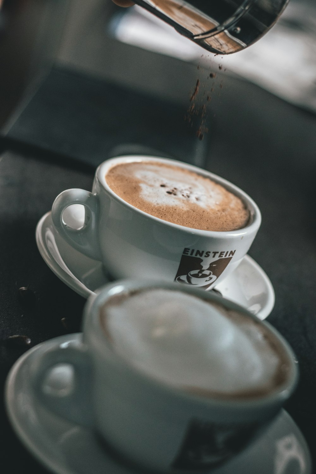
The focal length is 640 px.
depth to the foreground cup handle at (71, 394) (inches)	11.3
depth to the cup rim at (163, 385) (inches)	10.2
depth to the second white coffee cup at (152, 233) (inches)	15.2
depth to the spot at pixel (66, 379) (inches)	11.7
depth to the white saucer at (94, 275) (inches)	16.8
